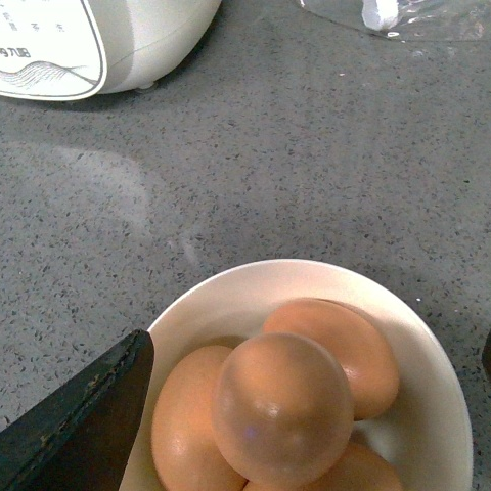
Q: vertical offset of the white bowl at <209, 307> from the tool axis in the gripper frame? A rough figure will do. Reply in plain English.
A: The up/down move of the end effector in its own frame that lines it up with the white bowl at <209, 307> is 30 mm down.
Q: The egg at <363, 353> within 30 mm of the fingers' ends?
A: No
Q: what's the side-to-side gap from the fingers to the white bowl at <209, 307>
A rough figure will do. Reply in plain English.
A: The side-to-side move that centers the gripper on the white bowl is 35 mm left.
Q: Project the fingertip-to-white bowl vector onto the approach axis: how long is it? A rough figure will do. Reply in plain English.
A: Depth-wise, along the approach, the white bowl lies in front of the fingers by 52 mm.
